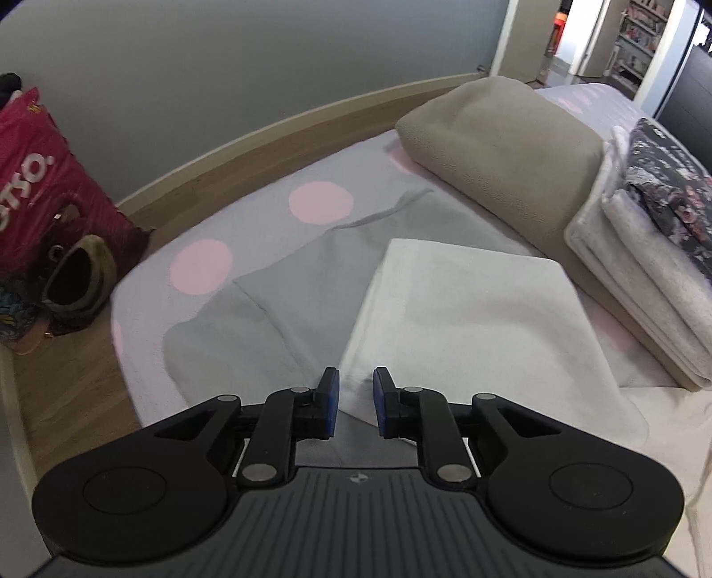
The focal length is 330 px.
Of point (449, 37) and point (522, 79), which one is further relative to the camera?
point (522, 79)

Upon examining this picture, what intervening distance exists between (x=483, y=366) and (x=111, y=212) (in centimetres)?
102.5

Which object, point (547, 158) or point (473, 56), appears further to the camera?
point (473, 56)

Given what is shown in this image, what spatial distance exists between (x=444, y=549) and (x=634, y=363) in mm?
393

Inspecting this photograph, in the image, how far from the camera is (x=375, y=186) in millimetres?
389

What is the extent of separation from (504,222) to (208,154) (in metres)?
1.081

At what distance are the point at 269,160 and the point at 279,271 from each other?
3.529ft

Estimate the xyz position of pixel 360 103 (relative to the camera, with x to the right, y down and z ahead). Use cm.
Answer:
(0.9, -86.9, 128.4)

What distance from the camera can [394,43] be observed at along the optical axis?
3.589 feet

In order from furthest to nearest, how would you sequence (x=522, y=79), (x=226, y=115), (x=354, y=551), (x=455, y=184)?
(x=522, y=79) > (x=226, y=115) > (x=455, y=184) > (x=354, y=551)

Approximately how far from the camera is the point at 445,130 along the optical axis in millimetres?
375

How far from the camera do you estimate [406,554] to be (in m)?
0.041

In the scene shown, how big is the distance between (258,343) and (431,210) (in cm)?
15.7

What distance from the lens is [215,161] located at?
1.078 meters

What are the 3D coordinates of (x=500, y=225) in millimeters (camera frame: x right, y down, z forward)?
(168, -90, 363)

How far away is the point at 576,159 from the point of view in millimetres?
336

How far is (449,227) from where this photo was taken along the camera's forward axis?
0.235 metres

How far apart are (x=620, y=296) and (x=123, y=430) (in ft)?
3.354

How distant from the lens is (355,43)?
101.2cm

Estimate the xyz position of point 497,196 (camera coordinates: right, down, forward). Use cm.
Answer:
(15.7, -11.9, 34.1)

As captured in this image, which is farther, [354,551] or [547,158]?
[547,158]

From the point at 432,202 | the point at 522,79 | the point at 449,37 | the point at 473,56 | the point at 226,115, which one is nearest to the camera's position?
the point at 432,202

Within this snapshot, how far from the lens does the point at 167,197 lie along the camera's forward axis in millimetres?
1022
